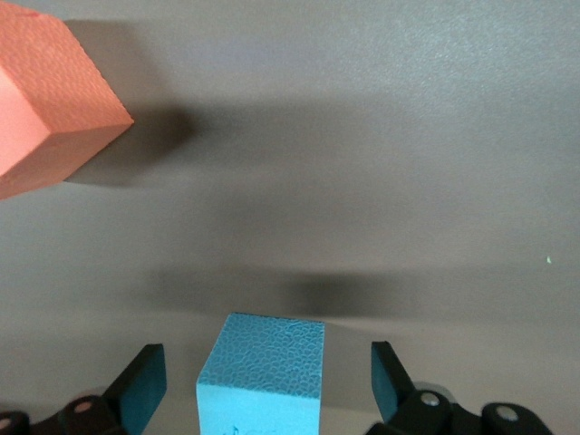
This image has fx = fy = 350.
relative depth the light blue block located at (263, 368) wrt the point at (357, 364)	-1.6 inches.
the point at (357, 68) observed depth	6.4 inches.
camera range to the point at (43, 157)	5.9 inches.
